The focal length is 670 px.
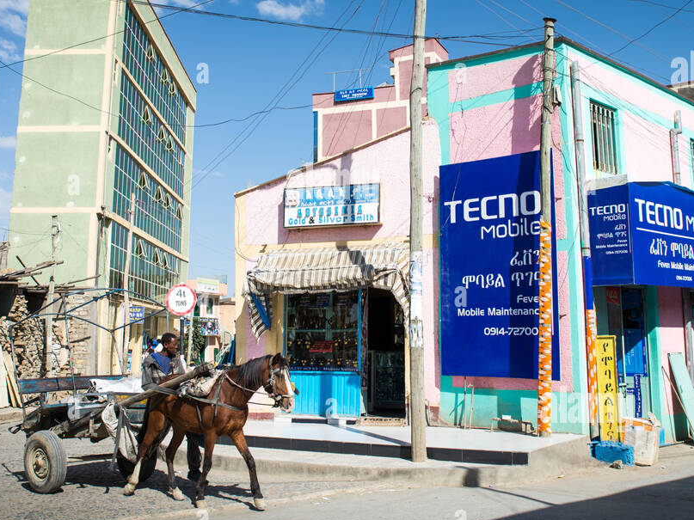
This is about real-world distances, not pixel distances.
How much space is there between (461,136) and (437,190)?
126 cm

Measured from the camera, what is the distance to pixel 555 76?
42.5 ft

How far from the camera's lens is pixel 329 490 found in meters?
9.69

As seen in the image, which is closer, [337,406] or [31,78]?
[337,406]

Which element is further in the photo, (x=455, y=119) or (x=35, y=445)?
(x=455, y=119)

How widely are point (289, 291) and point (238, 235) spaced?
2540mm

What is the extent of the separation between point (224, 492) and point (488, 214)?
7451 mm

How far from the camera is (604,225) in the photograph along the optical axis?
42.3ft

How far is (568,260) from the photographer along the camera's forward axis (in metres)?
12.8

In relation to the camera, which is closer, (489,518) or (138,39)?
(489,518)

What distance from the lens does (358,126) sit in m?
37.9

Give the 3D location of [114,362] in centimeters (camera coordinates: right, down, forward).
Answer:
(-1218, 533, 3535)

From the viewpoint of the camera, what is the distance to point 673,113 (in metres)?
16.4

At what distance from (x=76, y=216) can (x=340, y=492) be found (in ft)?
88.7

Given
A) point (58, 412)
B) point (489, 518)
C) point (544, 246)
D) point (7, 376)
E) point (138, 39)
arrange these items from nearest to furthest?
point (489, 518) < point (58, 412) < point (544, 246) < point (7, 376) < point (138, 39)

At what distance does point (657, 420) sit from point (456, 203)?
594 cm

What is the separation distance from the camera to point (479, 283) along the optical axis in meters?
13.6

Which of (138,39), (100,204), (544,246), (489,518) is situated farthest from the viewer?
(138,39)

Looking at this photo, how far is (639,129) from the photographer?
597 inches

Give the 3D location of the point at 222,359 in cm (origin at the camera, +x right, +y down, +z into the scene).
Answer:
(-362, 287, 1959)

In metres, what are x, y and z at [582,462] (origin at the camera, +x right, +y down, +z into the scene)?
(3.95, 3.39, 11.59)

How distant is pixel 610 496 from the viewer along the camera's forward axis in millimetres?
9196

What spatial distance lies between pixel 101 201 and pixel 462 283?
2412 centimetres
